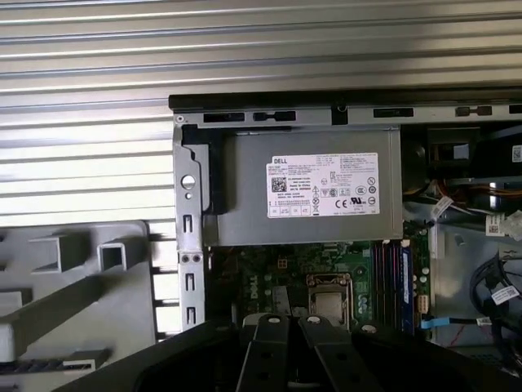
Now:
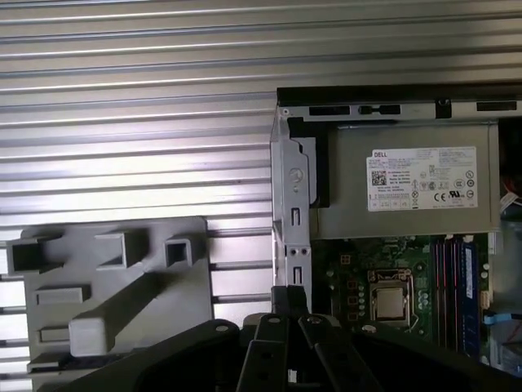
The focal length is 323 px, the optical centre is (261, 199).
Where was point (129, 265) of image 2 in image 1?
[65, 269]
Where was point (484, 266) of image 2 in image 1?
[423, 270]
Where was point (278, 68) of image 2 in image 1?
[218, 72]
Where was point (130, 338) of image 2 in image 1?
[69, 342]
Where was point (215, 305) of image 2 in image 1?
[157, 309]
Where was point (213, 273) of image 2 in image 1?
[155, 276]
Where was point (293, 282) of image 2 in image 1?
[185, 289]
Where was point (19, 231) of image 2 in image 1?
out of view
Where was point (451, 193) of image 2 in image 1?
[352, 199]
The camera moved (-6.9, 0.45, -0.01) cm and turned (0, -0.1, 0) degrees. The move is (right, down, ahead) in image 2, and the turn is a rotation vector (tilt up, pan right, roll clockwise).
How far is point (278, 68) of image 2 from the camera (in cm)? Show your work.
Same point in image 1: (218, 72)
Lens distortion: small
Without the rotation = (218, 72) rotated by (0, 0.1, 0) degrees = (219, 72)
Shift in x = 219 - 278 = -59 px
Pixels from centre = 219 - 261 = -42 px
Depth = (focal length × move right - pixels from centre × move ahead) / shift = (323 × (-6.9) - (-42) × (-0.01)) / (-59) = (-2228.7 - 0.42) / (-59) = -2229.12 / (-59) = 37.8 cm
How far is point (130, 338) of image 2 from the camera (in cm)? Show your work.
Same point in image 1: (69, 342)
Lens distortion: small
Without the rotation = (69, 342) rotated by (0, 0.1, 0) degrees = (70, 342)
Shift in x = 70 - 130 = -60 px
Pixels from centre = 70 - 261 = -191 px
Depth = (focal length × move right - pixels from centre × move ahead) / shift = (323 × (-6.9) - (-191) × (-0.01)) / (-60) = (-2228.7 - 1.91) / (-60) = -2230.61 / (-60) = 37.2 cm
